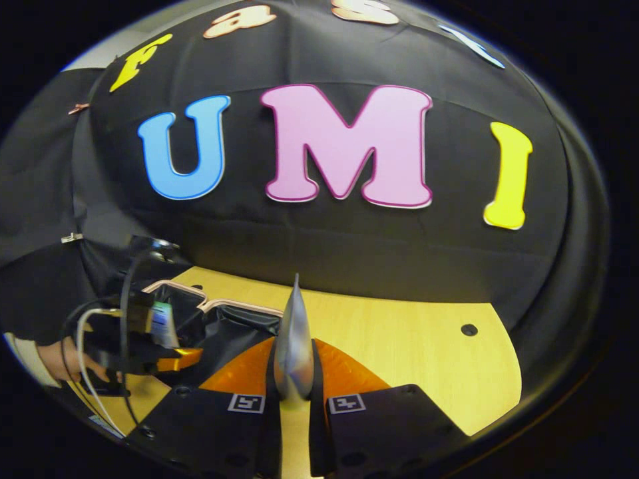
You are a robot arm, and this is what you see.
The distance of the yellow wooden table located at <416, 346> from the surface at <248, 171> is about 617 mm.
Looking through the camera, the yellow wooden table located at <416, 346> is about 412 mm away.
Measured from the camera, the closer of the surface at <285, 148> and the surface at <170, 271> is the surface at <285, 148>.
Going straight from the surface at <285, 148> to the surface at <313, 122> covers 89 mm.
